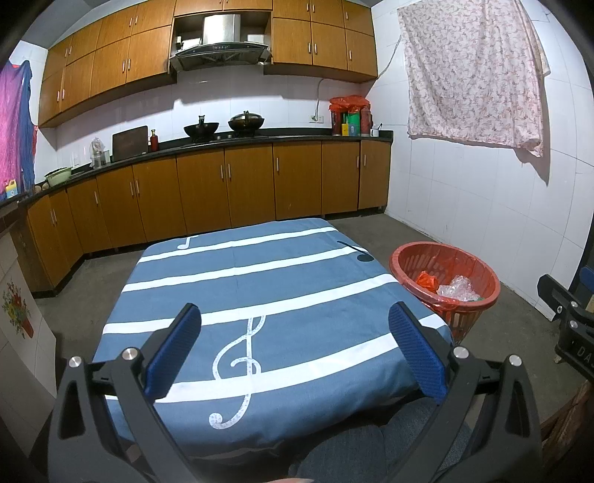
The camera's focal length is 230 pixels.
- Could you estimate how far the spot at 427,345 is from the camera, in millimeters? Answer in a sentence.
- Seen from the camera, the spot at 427,345 lies at a depth of 74 mm.
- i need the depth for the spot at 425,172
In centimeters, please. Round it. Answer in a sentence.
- The camera is separated from the spot at 425,172 by 162 cm.
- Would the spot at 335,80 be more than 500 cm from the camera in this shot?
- Nope.
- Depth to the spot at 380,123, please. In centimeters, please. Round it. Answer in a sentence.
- The range from the camera to the spot at 380,123 is 202 cm.
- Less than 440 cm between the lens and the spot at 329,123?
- Yep.
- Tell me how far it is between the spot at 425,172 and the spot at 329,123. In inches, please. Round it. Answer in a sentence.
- The distance separating the spot at 425,172 and the spot at 329,123 is roughly 47 in.
